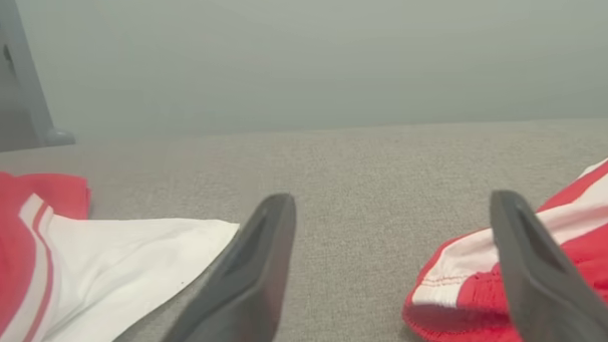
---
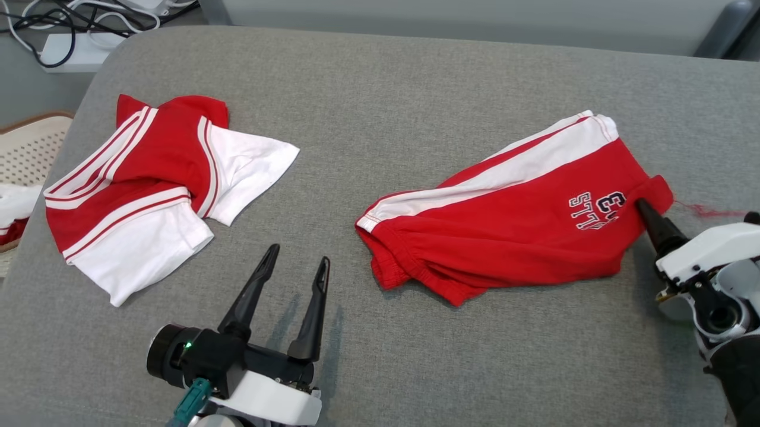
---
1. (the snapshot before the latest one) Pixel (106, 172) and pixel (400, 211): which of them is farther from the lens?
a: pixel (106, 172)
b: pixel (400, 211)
a
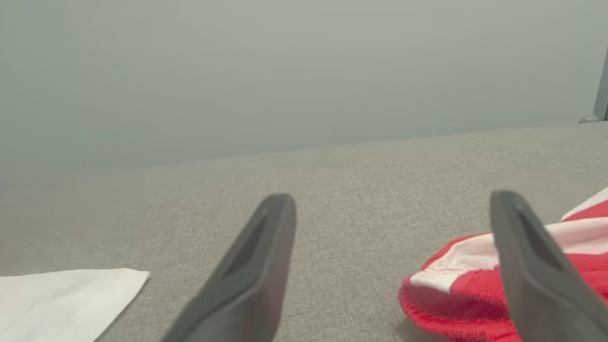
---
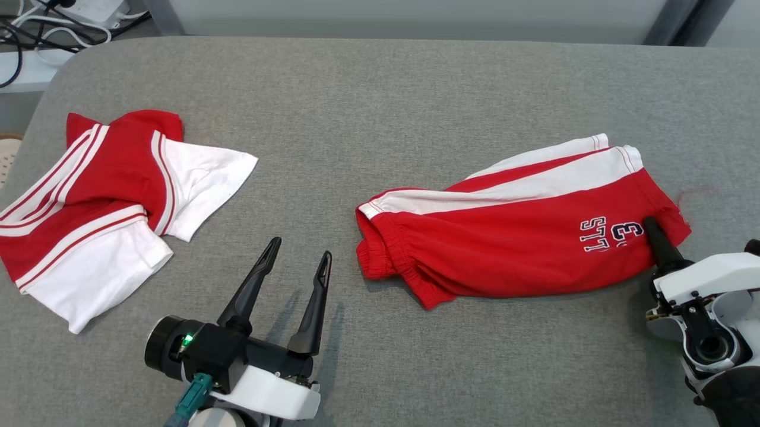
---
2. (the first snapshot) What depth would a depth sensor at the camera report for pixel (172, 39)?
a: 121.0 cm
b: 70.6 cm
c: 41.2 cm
b
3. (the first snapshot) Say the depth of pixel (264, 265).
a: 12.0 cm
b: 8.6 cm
b
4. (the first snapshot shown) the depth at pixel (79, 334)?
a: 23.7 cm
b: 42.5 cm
a
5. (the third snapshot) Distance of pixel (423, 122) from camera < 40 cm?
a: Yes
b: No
b
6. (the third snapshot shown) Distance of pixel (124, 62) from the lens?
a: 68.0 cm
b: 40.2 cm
a
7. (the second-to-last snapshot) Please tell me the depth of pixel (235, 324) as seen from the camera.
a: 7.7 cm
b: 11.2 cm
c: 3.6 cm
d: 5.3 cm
a
